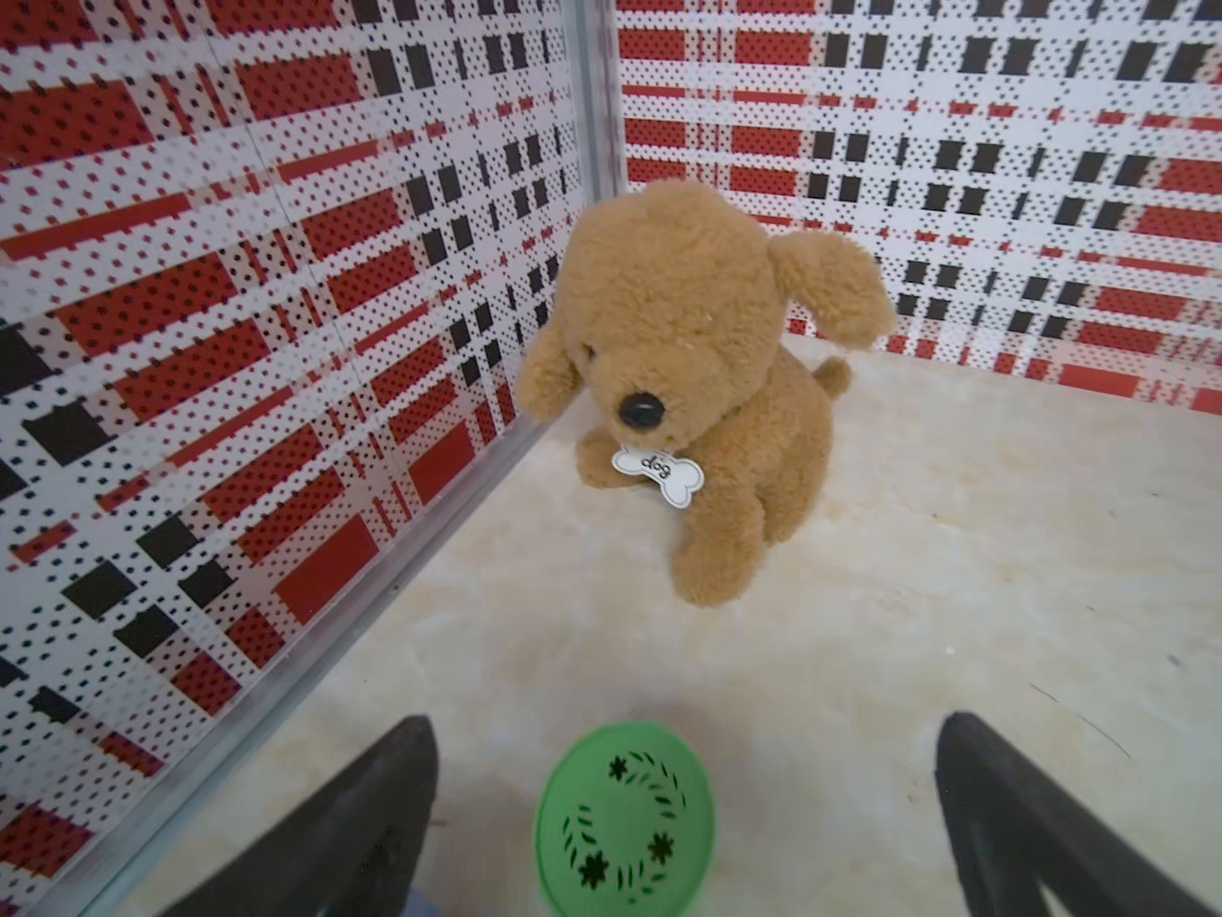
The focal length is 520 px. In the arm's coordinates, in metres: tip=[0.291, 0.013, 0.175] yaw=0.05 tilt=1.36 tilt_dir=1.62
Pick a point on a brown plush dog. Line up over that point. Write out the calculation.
Brown plush dog: pixel (664, 329)
Spot straight below the gripper: below the picture
Gap right in the picture ≈ -0.009 m
Gap up in the picture ≈ 0.160 m
Picture right, in the arm's axes = (cos(yaw), sin(yaw)) = (cos(0.05), sin(0.05)) = (0.999, 0.050)
Picture up, in the arm's axes = (-sin(yaw), cos(yaw)) = (-0.050, 0.999)
Move = gap right * picture right + gap up * picture up = -0.009 * (0.999, 0.050) + 0.160 * (-0.050, 0.999) = (-0.017, 0.159) m
New position = tip + move = (0.291, 0.013) + (-0.017, 0.159) = (0.274, 0.172) m
Length of the move = sqrt((-0.017)^2 + 0.159^2) = 0.160 m
Lined up before moving (within 0.02 m)? 0.160 >= 0.02, so no
